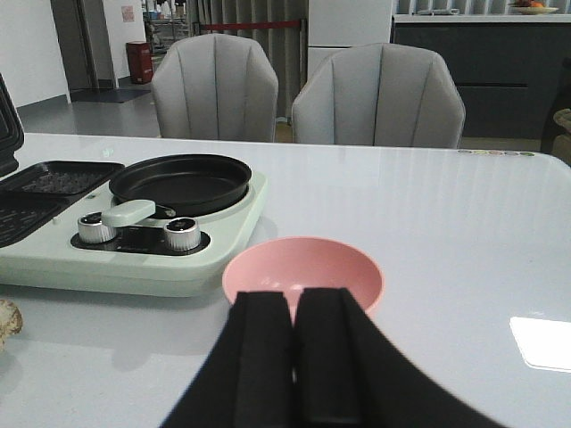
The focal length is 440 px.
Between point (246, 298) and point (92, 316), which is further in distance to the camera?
point (92, 316)

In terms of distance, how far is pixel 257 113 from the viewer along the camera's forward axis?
175.1 centimetres

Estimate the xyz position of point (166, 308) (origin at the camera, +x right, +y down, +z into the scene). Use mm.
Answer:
(-111, 99, 419)

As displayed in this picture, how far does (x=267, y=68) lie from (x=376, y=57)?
530 mm

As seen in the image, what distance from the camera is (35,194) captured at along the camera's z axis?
0.530 m

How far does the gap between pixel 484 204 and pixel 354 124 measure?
29.51 inches

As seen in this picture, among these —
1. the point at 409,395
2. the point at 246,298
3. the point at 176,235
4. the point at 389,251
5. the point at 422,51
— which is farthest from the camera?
the point at 422,51

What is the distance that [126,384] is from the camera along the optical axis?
13.25 inches

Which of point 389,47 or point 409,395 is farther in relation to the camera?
point 389,47

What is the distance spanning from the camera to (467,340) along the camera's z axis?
37.5 cm

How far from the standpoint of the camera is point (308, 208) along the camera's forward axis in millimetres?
622

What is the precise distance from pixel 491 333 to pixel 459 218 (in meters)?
0.233

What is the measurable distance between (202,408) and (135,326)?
35.5 cm

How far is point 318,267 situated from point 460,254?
19.2 centimetres

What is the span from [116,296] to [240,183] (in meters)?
0.194

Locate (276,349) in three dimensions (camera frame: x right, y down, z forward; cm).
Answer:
(-0.1, 2.9, 8.8)

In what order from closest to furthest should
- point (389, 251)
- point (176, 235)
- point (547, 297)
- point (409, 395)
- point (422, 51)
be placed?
point (409, 395)
point (176, 235)
point (547, 297)
point (389, 251)
point (422, 51)

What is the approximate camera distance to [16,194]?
0.532 meters

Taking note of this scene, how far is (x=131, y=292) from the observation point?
401 millimetres

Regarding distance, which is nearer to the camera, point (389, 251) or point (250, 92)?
point (389, 251)

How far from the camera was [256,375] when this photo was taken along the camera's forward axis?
0.080 m

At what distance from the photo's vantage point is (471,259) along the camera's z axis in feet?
1.619

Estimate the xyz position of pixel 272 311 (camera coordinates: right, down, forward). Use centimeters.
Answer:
(-0.2, 2.5, 10.2)
